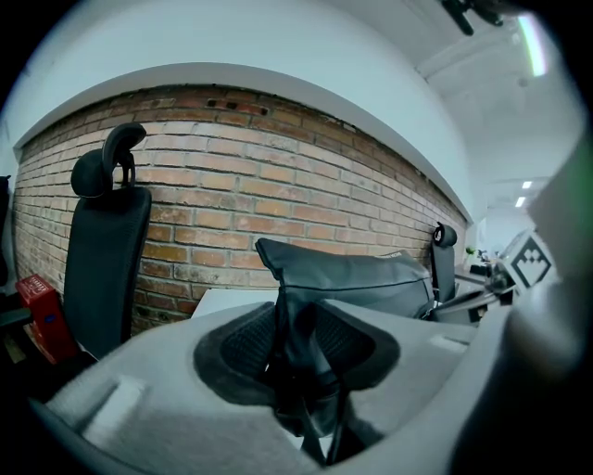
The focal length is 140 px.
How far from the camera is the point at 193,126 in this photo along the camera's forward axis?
1.059ft

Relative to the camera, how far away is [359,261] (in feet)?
0.48

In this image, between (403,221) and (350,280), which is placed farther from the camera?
(403,221)

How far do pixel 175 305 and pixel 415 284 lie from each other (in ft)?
2.02

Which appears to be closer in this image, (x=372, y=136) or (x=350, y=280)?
(x=350, y=280)

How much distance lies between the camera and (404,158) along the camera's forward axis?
0.58m

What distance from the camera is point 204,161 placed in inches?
13.88

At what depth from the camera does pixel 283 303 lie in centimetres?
9.7

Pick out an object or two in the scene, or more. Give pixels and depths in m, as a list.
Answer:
- black bag [361,278]: 0.129 m

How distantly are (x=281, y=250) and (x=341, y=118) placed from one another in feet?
1.98

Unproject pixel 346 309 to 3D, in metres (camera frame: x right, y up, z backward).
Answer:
(0.032, -0.047, -0.079)

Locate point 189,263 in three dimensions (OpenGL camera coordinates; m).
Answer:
(-0.325, -0.087, -0.360)

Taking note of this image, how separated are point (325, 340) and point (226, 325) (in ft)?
0.22

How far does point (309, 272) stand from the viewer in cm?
11.4

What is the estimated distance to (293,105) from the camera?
421mm

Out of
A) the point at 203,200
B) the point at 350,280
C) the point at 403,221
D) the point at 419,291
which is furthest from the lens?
the point at 403,221

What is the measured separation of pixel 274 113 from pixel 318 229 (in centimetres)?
45.3

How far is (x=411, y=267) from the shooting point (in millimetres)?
172
